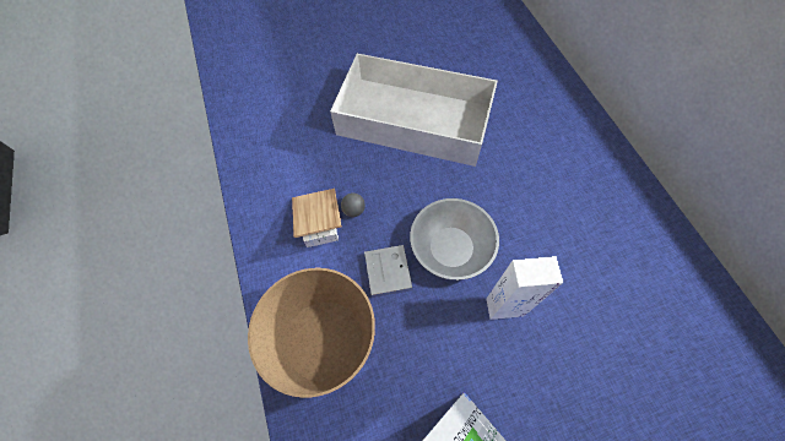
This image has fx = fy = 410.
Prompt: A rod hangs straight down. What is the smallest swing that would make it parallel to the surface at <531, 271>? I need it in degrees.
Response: 90

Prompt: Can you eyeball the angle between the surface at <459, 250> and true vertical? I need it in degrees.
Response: 90

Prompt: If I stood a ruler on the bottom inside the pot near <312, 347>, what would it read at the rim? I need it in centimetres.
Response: 9

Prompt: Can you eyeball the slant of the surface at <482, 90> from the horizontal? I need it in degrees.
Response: 90

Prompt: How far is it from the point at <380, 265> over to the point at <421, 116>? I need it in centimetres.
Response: 31

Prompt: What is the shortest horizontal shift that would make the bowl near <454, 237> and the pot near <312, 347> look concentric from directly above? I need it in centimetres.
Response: 24

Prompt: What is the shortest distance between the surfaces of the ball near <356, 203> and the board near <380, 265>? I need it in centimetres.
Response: 6

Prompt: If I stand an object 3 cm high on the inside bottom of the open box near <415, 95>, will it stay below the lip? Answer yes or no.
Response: Yes

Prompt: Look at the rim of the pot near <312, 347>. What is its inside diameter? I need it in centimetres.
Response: 15

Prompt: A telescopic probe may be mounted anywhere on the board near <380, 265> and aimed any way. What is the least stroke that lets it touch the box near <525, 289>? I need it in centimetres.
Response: 11

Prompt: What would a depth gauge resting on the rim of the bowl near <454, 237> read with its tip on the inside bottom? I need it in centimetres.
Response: 4

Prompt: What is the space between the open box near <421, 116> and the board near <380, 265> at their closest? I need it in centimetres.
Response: 18

